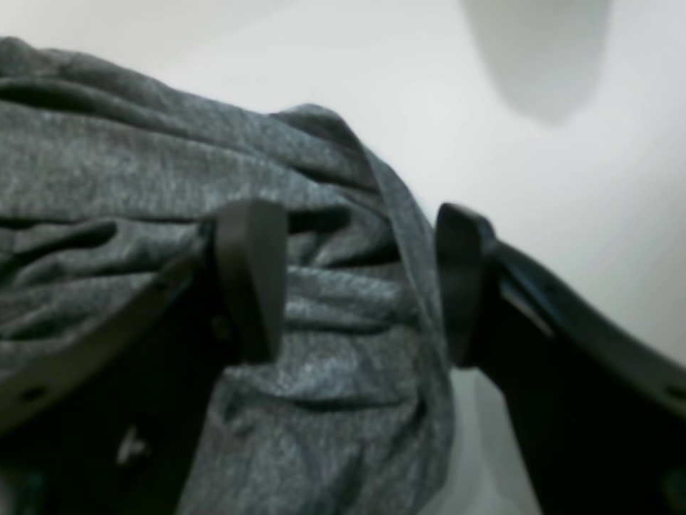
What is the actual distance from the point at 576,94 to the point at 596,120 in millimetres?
19

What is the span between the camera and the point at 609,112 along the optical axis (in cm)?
21.8

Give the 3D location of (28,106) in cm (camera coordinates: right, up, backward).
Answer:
(-15.9, 7.7, -20.4)

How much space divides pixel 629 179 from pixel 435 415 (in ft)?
0.547

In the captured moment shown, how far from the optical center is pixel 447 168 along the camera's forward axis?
206mm

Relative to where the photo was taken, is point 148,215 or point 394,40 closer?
point 148,215

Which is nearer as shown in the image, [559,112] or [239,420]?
[239,420]

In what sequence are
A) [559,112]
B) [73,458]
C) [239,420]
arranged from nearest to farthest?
[73,458], [239,420], [559,112]

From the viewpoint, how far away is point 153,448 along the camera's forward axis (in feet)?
0.233

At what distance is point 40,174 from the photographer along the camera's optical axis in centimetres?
18.8

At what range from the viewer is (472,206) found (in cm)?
20.1

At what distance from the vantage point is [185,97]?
19.3 centimetres

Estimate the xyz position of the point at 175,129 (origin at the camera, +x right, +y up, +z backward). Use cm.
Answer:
(-7.7, 5.9, -18.3)

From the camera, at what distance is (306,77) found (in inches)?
8.61

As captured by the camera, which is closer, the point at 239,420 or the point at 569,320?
the point at 569,320

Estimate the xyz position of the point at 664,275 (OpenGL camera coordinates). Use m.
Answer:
(0.168, -0.010, -0.195)

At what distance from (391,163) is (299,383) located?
0.390 ft

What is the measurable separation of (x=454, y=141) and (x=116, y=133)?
0.167 m

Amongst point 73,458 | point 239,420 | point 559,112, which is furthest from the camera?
point 559,112

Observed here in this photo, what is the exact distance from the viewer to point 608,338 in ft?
0.201

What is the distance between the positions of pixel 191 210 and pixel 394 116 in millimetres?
117

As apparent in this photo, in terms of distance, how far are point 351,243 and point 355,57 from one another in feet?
0.373

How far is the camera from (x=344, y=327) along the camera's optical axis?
17.8 centimetres
